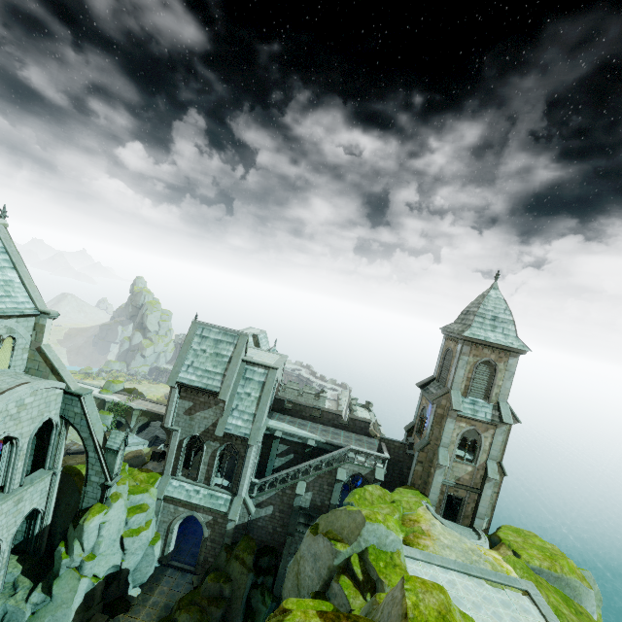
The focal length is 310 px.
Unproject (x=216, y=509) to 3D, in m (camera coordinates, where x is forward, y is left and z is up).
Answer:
(27.06, 8.25, -17.29)

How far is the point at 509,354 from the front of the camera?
26875 mm

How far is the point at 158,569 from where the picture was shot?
27.3 meters

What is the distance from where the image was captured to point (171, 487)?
90.9 feet

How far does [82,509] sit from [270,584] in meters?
16.6

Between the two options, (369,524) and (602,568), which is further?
(602,568)

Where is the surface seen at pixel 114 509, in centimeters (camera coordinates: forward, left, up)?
(2294, 1452, -1466)

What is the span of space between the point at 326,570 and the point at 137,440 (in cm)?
4942

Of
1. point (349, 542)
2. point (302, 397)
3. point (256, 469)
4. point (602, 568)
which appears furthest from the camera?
point (602, 568)

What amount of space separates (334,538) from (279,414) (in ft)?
60.4

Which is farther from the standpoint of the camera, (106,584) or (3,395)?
(106,584)

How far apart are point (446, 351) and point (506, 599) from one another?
18.0 m

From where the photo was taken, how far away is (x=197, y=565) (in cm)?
2748

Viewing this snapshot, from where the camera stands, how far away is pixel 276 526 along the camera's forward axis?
28.4 meters

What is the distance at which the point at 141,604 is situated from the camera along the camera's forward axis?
2422cm

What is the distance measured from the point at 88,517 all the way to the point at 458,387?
98.4 ft

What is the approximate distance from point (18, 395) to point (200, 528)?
22.8m

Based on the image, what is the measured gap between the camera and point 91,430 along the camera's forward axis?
74.7 feet

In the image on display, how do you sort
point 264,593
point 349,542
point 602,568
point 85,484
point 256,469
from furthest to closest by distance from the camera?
point 602,568 → point 256,469 → point 264,593 → point 85,484 → point 349,542

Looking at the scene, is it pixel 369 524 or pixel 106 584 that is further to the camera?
pixel 106 584

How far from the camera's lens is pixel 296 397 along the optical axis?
5238 cm

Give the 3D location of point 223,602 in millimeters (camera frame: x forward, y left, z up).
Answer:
(23781, 6726, -22258)

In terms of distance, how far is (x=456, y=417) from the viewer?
26562mm
